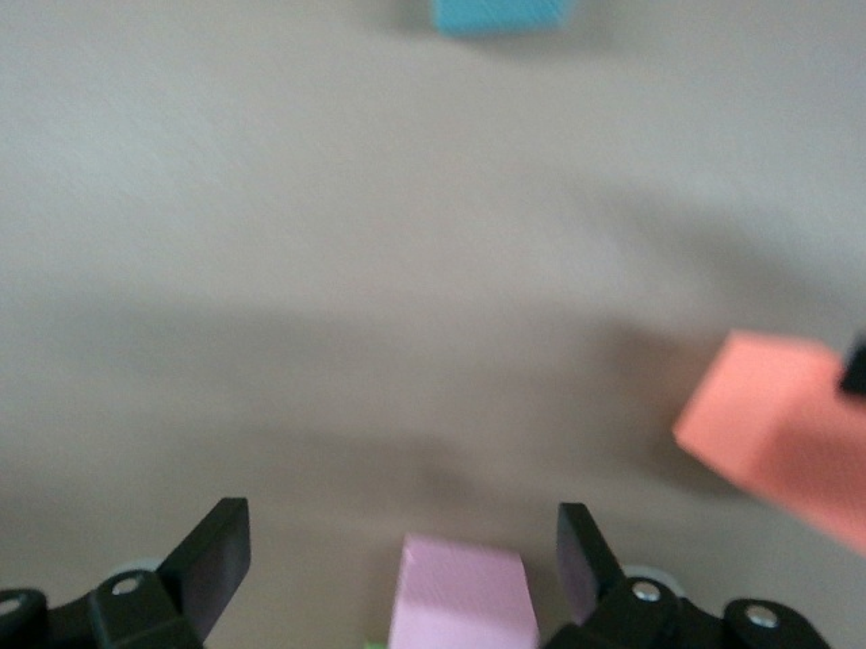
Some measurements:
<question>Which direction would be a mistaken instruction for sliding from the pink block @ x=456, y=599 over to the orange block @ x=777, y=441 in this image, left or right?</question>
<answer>Left.</answer>
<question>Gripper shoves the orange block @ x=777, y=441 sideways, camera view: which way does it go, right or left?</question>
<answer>Right.</answer>
